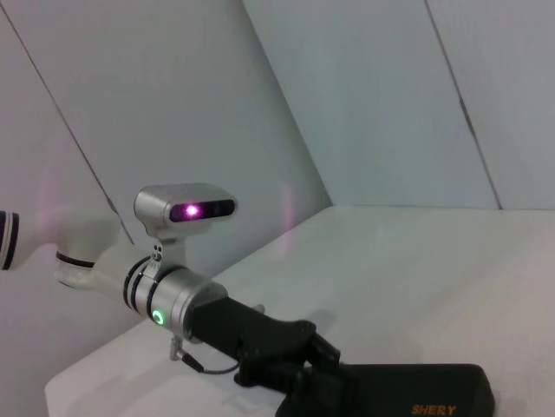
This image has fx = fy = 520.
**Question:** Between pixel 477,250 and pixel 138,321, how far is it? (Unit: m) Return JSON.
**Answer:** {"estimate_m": 0.543}

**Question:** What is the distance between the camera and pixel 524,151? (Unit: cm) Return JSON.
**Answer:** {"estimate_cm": 61.3}

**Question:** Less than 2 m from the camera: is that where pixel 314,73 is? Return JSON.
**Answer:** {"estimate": true}

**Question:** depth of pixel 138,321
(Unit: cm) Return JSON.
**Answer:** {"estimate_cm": 86.4}

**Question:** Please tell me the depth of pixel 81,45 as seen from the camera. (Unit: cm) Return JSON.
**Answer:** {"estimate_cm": 80.6}

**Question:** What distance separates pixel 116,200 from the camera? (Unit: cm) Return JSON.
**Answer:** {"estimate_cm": 84.0}

